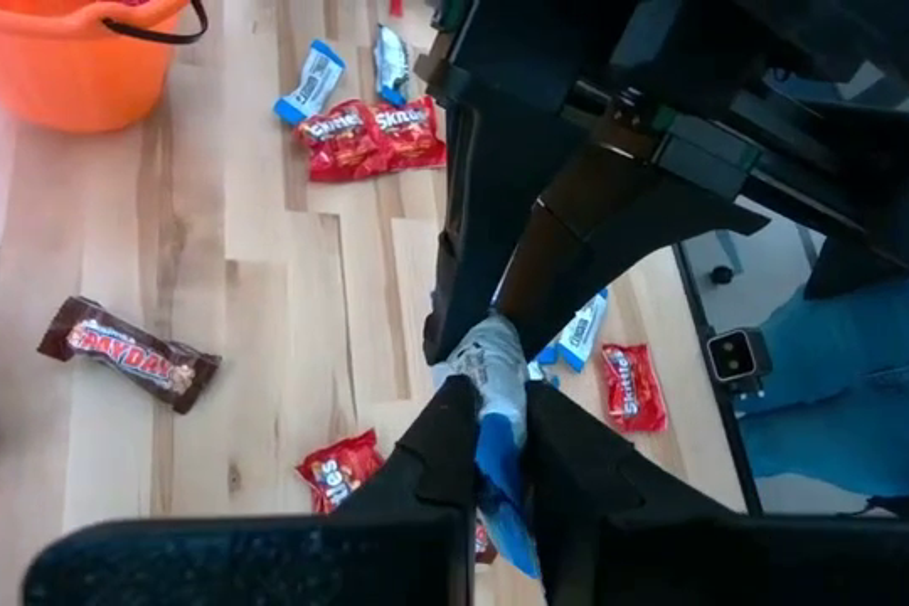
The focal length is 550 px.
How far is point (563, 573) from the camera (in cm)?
8.0
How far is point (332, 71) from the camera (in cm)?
48.0
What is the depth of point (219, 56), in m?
0.45
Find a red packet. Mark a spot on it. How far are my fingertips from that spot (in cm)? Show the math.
Where the fingertips would meet: at (501, 403), depth: about 11.0 cm
Red packet: at (635, 394), depth: about 48.5 cm
Forward = object depth - fingertip depth = 48.5 - 11.0 = 37.5 cm
Right of the fingertips: about 15.4 cm
Down from the fingertips: about 5.8 cm
Straight-line distance = sqrt(forward^2 + right^2 + down^2) = sqrt(37.5^2 + 15.4^2 + 5.8^2) = 41.0 cm
